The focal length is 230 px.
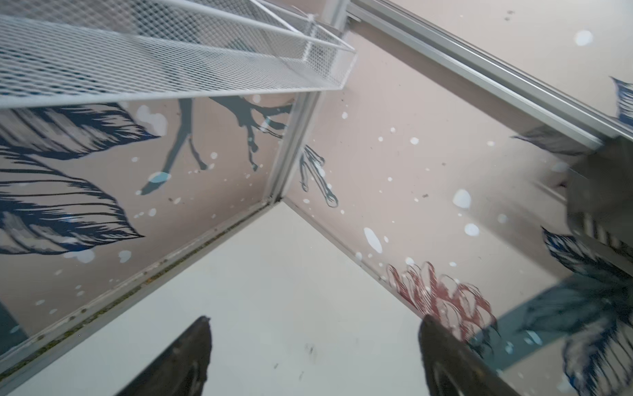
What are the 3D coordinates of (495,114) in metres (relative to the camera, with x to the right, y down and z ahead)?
(0.284, -0.124, 0.367)

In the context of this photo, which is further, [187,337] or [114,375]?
[114,375]

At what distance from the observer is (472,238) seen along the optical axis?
452 millimetres

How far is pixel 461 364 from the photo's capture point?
7.0 centimetres

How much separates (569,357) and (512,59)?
1.685 ft

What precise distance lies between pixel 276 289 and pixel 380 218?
26.8 centimetres

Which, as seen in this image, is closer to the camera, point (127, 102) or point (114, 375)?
point (127, 102)

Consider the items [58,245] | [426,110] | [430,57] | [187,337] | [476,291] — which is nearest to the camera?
[187,337]

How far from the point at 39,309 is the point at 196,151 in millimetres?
258

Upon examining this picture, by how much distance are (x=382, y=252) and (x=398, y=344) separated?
175 millimetres

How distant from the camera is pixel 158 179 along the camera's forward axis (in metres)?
0.316

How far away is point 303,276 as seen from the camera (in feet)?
1.524

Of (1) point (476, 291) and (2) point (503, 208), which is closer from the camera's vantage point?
(2) point (503, 208)

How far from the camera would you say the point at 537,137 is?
0.353 meters

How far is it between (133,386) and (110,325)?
1.101ft

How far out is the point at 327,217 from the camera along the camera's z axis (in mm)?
597

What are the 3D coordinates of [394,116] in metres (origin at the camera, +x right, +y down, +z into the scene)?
(0.148, -0.144, 0.437)

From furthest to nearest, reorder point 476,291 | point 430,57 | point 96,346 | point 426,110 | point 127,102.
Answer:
point 476,291 → point 426,110 → point 430,57 → point 96,346 → point 127,102

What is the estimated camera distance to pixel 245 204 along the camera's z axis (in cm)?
56.6

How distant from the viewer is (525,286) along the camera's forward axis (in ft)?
1.437

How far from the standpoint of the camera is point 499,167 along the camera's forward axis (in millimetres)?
391

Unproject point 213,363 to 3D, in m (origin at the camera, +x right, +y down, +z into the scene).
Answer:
(-0.140, 0.208, 0.315)

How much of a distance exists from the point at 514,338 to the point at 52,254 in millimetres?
758
